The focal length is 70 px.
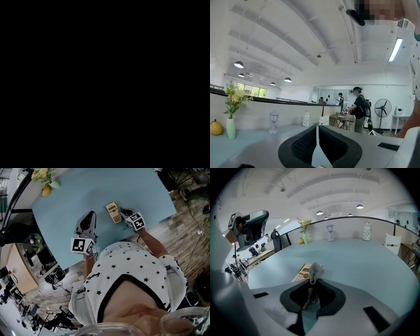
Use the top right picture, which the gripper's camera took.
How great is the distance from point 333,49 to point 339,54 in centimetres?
42.2

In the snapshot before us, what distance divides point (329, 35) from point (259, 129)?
109.54 inches

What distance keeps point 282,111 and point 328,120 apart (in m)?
0.767

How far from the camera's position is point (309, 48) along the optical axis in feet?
8.814

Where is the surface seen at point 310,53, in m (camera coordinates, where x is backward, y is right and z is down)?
(-2.910, -0.195, -1.384)

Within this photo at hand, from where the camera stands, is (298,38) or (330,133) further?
(298,38)

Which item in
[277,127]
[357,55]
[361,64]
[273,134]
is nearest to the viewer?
[273,134]

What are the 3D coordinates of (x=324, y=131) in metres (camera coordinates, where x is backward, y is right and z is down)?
(-0.079, 0.014, 0.067)

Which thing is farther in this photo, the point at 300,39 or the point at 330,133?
the point at 300,39

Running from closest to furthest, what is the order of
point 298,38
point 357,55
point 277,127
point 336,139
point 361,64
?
point 336,139
point 277,127
point 298,38
point 357,55
point 361,64

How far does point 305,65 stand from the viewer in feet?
12.191

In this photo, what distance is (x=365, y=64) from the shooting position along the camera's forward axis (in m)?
2.896

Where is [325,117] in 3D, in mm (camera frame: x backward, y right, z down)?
(-944, 173, 515)

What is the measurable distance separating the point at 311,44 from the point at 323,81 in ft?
6.212

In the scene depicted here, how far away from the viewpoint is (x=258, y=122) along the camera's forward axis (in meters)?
0.369

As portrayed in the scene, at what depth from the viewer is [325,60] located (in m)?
3.229

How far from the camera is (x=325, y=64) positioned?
3542 millimetres

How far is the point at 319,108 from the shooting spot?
1.050 m

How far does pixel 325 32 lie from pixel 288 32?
1.238m

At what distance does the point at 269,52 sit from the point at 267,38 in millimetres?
674

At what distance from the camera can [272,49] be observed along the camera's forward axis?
2.638 m

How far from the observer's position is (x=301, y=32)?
6.675 feet

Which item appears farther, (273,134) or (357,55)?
(357,55)
